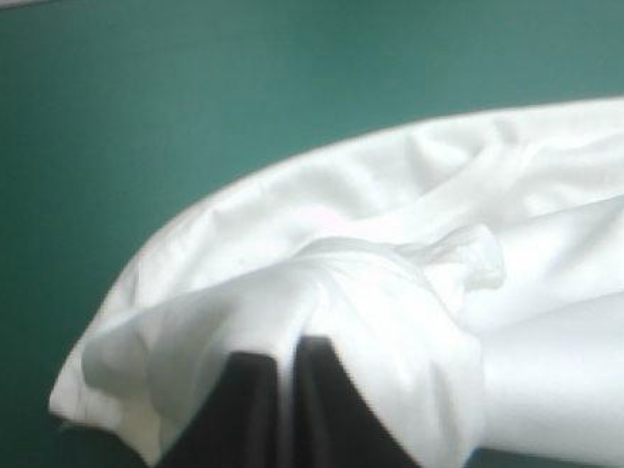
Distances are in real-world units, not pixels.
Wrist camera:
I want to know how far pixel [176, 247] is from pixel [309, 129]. 0.112 meters
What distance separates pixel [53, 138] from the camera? 0.386 meters
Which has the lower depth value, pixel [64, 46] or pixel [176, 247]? Pixel [176, 247]
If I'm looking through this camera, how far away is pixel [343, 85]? 0.421 meters
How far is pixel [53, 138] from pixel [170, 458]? 0.340 meters
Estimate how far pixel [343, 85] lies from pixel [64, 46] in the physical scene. 0.168 meters
